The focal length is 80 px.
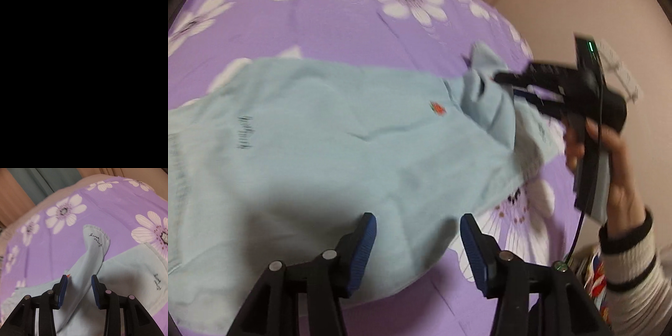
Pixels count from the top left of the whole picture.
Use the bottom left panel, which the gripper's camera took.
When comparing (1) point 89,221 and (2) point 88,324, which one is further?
(1) point 89,221

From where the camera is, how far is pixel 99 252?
155 millimetres

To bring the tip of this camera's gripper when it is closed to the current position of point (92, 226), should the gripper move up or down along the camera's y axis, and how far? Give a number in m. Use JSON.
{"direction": "up", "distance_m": 0.100}

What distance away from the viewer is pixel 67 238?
25.3 cm

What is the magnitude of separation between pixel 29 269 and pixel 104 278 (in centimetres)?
27.2

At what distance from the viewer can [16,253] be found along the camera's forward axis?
43.1cm

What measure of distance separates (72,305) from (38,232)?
399 millimetres

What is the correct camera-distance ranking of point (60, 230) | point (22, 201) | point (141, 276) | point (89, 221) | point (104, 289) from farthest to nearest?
point (22, 201) > point (60, 230) > point (89, 221) > point (141, 276) > point (104, 289)

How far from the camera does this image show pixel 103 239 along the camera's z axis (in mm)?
169

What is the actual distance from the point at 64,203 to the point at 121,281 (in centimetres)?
44.9

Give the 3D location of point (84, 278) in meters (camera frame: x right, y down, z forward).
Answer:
(0.002, 0.045, 0.130)

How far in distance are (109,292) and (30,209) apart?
143.1 cm

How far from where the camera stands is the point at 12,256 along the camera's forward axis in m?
0.460

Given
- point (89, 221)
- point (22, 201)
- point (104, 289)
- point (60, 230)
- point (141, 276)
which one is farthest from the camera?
point (22, 201)

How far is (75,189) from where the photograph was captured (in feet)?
1.768

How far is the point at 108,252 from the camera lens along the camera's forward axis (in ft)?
0.544

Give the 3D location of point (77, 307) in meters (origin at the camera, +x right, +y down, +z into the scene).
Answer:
(-0.010, 0.100, 0.119)

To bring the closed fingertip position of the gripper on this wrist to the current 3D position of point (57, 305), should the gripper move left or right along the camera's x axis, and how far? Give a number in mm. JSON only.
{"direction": "left", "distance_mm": 20}

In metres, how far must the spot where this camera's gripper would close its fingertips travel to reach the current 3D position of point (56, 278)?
0.080

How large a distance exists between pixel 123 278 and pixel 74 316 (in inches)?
4.53

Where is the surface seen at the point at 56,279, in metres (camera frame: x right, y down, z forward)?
(-0.064, 0.063, 0.170)

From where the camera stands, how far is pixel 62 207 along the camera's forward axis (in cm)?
37.3

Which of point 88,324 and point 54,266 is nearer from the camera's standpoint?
point 88,324

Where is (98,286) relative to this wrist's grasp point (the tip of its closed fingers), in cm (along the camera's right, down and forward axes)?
(2.2, -0.4, -4.2)

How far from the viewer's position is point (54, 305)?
60 mm

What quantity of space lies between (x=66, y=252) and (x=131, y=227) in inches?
7.62
